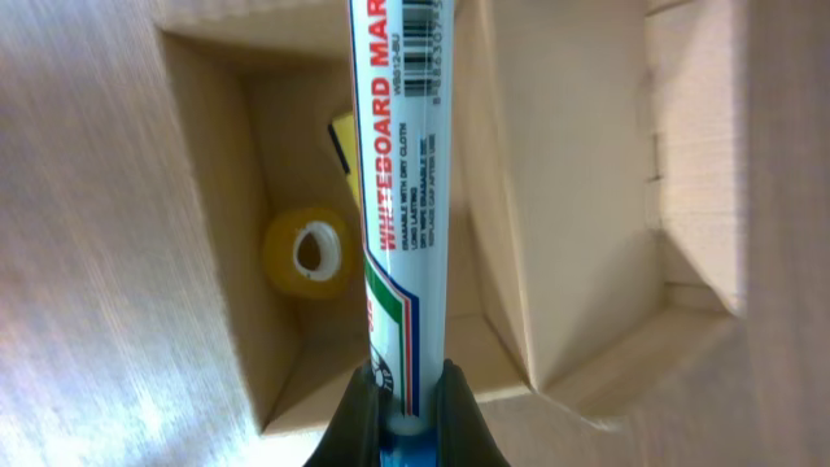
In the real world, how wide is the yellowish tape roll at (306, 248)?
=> Probably around 2.2 inches.
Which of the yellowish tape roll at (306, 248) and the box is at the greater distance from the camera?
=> The yellowish tape roll is farther.
